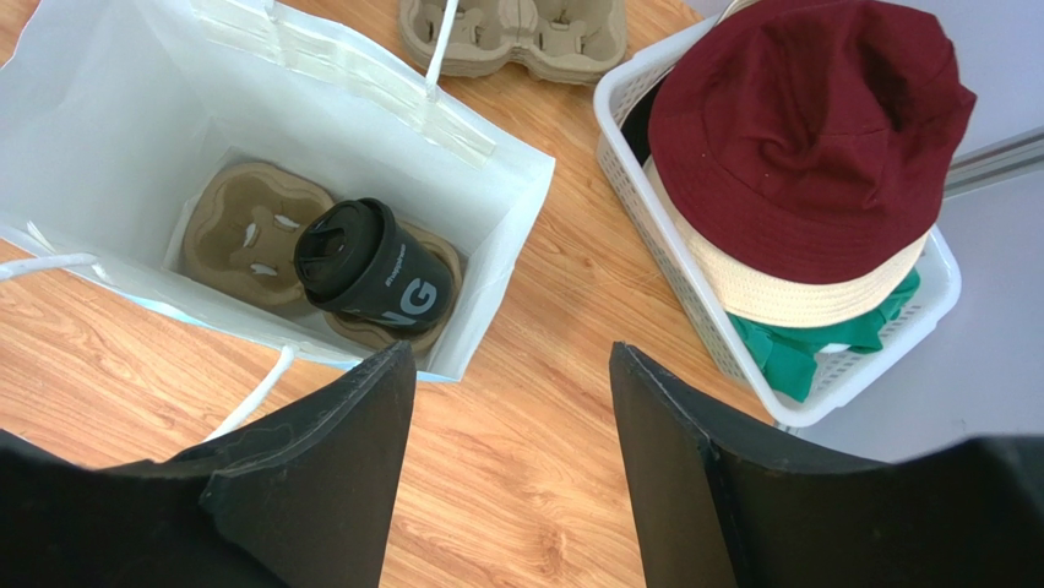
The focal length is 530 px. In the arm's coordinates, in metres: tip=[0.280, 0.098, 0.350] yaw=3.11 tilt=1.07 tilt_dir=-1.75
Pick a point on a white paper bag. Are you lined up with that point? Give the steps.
White paper bag: at (161, 91)
Going straight down, the gripper lands at: (418, 371)
Error right in the picture ≈ -0.160 m
Error up in the picture ≈ 0.150 m
Picture right, in the arm's axes = (cos(yaw), sin(yaw)) = (cos(3.11), sin(3.11)) = (-1.000, 0.032)
Picture up, in the arm's axes = (-sin(yaw), cos(yaw)) = (-0.032, -1.000)
Move = error right · picture right + error up · picture up = -0.160 · (-1.000, 0.032) + 0.150 · (-0.032, -1.000) = (0.155, -0.155) m
Target = tip + move = (0.280, 0.098) + (0.155, -0.155) = (0.435, -0.057) m
Distance to move = √(0.155² + (-0.155)²) = 0.219 m
Lined up (within 0.02 m)? 0.219 ≥ 0.02, so no
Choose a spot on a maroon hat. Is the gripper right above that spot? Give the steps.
Maroon hat: at (814, 104)
Going straight down, the gripper lands at: (418, 371)
Error right in the picture ≈ 0.247 m
Error up in the picture ≈ 0.180 m
Picture right, in the arm's axes = (cos(yaw), sin(yaw)) = (cos(3.11), sin(3.11)) = (-1.000, 0.032)
Picture up, in the arm's axes = (-sin(yaw), cos(yaw)) = (-0.032, -1.000)
Move = error right · picture right + error up · picture up = 0.247 · (-1.000, 0.032) + 0.180 · (-0.032, -1.000) = (-0.253, -0.172) m
Target = tip + move = (0.280, 0.098) + (-0.253, -0.172) = (0.027, -0.074) m
Distance to move = √((-0.253)² + (-0.172)²) = 0.306 m
Lined up (within 0.02 m)? 0.306 ≥ 0.02, so no
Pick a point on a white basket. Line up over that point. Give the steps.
White basket: at (846, 373)
Going straight down, the gripper lands at: (418, 371)
Error right in the picture ≈ 0.372 m
Error up in the picture ≈ -0.002 m
Picture right, in the arm's axes = (cos(yaw), sin(yaw)) = (cos(3.11), sin(3.11)) = (-1.000, 0.032)
Picture up, in the arm's axes = (-sin(yaw), cos(yaw)) = (-0.032, -1.000)
Move = error right · picture right + error up · picture up = 0.372 · (-1.000, 0.032) + (-0.002) · (-0.032, -1.000) = (-0.372, 0.014) m
Target = tip + move = (0.280, 0.098) + (-0.372, 0.014) = (-0.092, 0.112) m
Distance to move = √((-0.372)² + 0.014²) = 0.372 m
Lined up already (within 0.02 m)? 0.372 ≥ 0.02, so no
